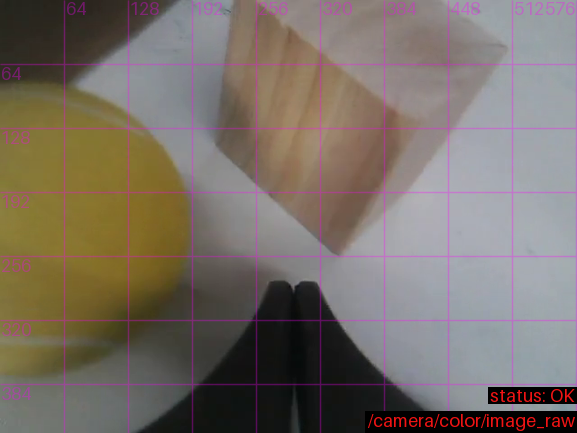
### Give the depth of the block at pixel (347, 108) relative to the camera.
4.3 in.

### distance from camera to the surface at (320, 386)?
2.8 in.

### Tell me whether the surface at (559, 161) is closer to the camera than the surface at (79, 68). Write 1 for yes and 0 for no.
0

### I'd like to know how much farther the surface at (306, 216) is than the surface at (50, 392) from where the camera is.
1.5 in.

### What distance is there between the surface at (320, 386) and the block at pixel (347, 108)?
2.6 in.

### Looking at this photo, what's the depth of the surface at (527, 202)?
7.5 in.

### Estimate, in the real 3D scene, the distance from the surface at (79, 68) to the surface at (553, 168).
8.2 in.

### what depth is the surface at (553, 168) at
8.2 in.

